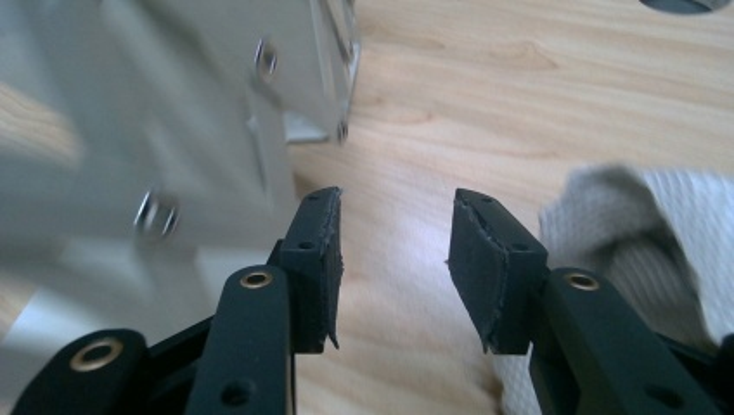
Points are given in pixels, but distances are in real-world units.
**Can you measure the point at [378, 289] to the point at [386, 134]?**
around 88 mm

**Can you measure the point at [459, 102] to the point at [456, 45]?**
around 51 mm

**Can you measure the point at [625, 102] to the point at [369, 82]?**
around 138 mm

